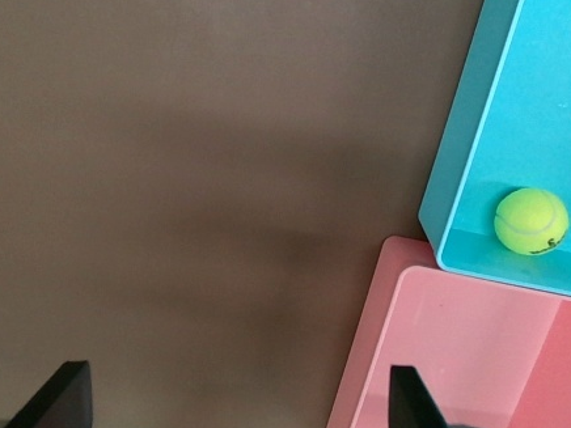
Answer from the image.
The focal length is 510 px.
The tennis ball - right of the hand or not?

Yes

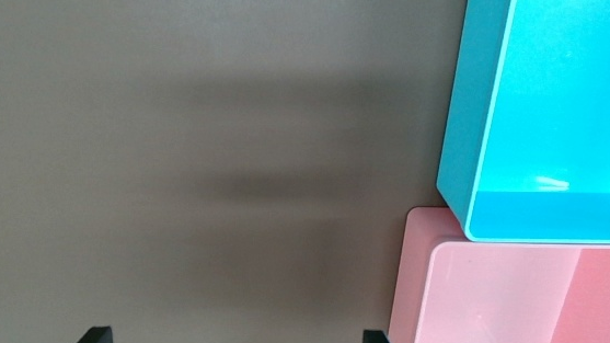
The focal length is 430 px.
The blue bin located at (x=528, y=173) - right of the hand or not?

Yes

